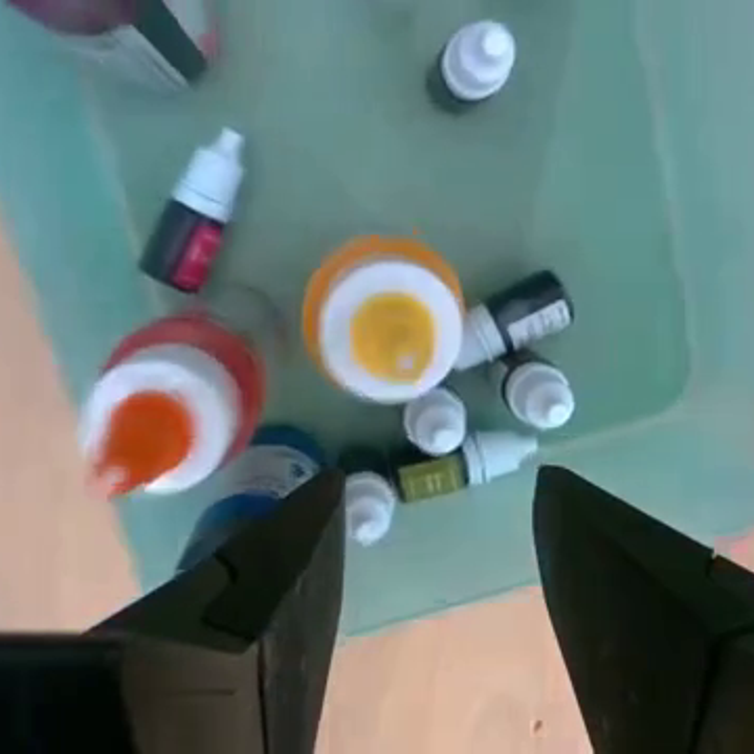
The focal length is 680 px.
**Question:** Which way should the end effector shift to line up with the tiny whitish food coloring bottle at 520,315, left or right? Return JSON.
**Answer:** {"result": "right"}

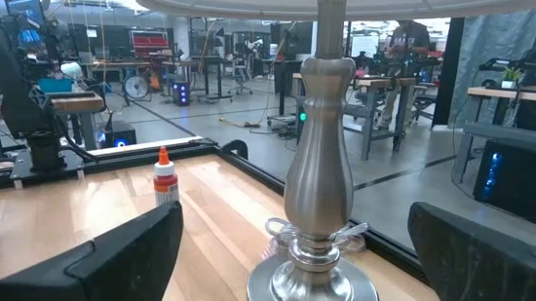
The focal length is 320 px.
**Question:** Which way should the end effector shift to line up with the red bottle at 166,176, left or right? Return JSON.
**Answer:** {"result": "left"}

